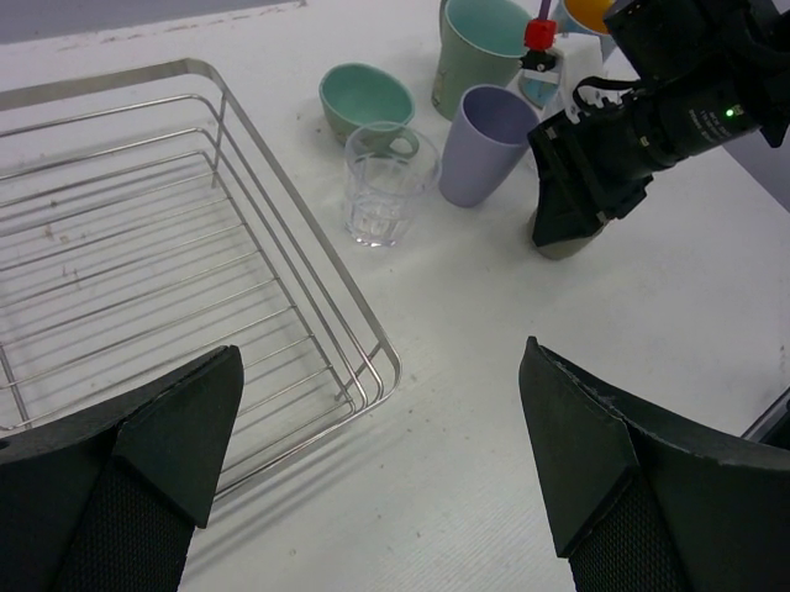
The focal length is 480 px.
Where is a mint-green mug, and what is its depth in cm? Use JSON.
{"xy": [361, 95], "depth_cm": 50.3}
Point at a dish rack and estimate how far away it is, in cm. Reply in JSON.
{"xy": [161, 239], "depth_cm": 41.5}
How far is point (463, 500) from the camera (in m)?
0.377
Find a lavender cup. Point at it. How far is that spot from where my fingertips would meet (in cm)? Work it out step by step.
Where the fingertips would meet: pixel (376, 379), depth ~ 14.8 cm
Lavender cup: pixel (495, 120), depth ~ 47.1 cm
Forward = object depth - fingertip depth = 47.1 - 14.8 = 32.3 cm
Right of the fingertips ~ 9.9 cm
Down from the fingertips ~ -20.1 cm
Straight-line distance = sqrt(forward**2 + right**2 + down**2) = sqrt(32.3**2 + 9.9**2 + (-20.1)**2) = 39.3 cm
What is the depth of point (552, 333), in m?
0.466
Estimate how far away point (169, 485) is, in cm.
10.2
